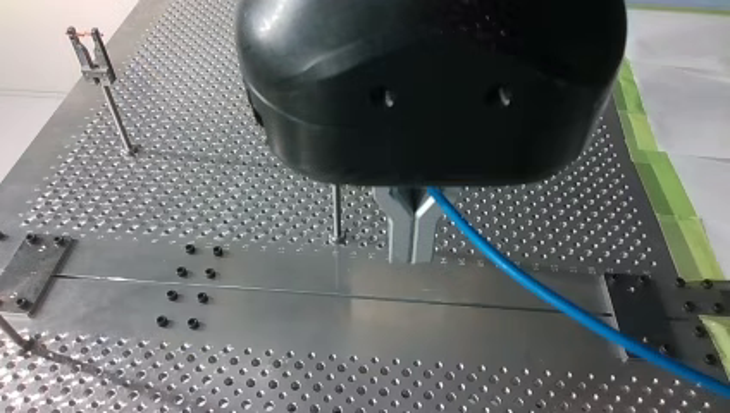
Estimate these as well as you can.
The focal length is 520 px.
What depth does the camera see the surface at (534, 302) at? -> 0.54 meters
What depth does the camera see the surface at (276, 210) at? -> 0.62 meters
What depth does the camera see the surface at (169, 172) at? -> 0.65 meters
